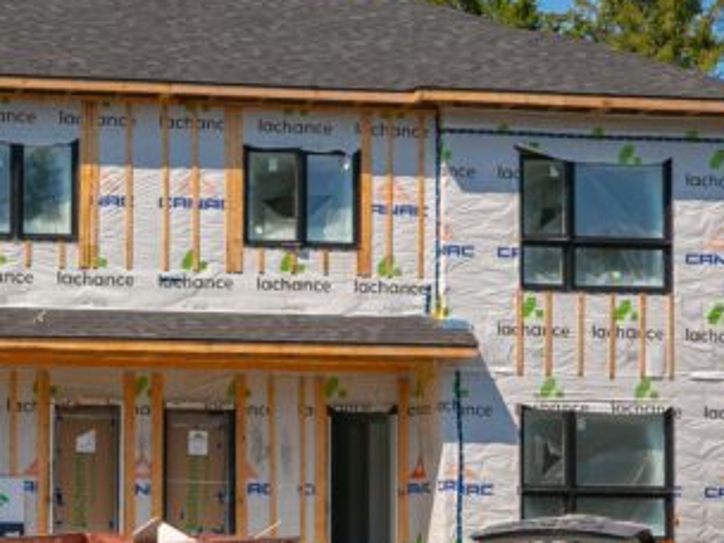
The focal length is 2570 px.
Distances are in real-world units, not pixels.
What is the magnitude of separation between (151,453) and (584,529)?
670 centimetres

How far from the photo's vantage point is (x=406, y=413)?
30.4 metres

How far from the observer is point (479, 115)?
3034 centimetres

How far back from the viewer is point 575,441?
3026 cm

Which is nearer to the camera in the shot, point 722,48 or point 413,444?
point 413,444

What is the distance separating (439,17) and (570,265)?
4.59m

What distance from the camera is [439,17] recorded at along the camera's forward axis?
33.4 m

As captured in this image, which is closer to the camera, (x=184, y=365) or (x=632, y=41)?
(x=184, y=365)

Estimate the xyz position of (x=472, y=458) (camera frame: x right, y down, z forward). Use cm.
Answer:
(127, 215, 2977)

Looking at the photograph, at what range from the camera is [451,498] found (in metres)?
29.6

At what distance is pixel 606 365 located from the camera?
30388mm

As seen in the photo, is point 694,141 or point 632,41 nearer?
point 694,141

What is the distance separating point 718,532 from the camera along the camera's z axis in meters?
30.4

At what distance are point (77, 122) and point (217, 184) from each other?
1783mm

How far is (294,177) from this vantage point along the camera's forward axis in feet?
99.0

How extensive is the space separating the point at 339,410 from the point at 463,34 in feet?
17.6

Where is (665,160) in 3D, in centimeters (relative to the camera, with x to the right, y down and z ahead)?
(358, -131, 3085)

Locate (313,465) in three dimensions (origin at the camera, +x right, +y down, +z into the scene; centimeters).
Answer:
(-57, 227, 3008)

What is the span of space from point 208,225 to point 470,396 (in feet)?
11.9

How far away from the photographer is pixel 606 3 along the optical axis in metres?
56.3

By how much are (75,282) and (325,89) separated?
3.63 metres
